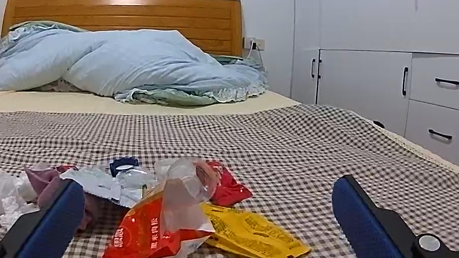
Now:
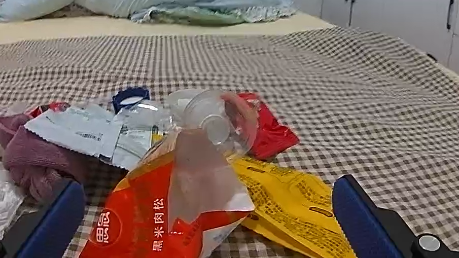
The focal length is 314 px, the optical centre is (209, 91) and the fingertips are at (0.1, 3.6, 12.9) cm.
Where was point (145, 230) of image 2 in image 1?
[146, 237]
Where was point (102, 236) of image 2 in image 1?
[118, 243]
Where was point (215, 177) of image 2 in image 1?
[188, 213]
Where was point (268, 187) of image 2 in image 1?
[225, 220]
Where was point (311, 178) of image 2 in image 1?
[258, 216]
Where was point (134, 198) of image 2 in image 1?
[138, 220]
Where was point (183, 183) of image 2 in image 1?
[166, 218]
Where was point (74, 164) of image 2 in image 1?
[91, 204]
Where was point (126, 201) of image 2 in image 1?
[133, 222]
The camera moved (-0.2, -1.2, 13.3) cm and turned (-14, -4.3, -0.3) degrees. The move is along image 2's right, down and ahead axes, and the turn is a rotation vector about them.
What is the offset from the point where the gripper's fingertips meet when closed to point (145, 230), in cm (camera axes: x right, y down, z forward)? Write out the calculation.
In image 1: (146, 237)
Lens distortion: too large to triangulate
Estimated depth ≈ 16.6 cm
Right of the camera ≈ -3.7 cm
Down from the camera ≈ 8.1 cm
Offset = (right, down, depth) - fingertips = (-3.7, 8.1, 16.6) - (0.1, 3.6, 12.9) = (-3.8, 4.5, 3.7) cm
Between the fingers? no
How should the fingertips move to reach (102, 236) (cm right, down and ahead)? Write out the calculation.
In image 1: (118, 243)
Lens distortion: too large to triangulate
Estimated depth ≈ 16.7 cm
Right of the camera ≈ -6.5 cm
Down from the camera ≈ 8.8 cm
Offset = (right, down, depth) - fingertips = (-6.5, 8.8, 16.7) - (0.1, 3.6, 12.9) = (-6.6, 5.2, 3.8) cm
Between the fingers? no
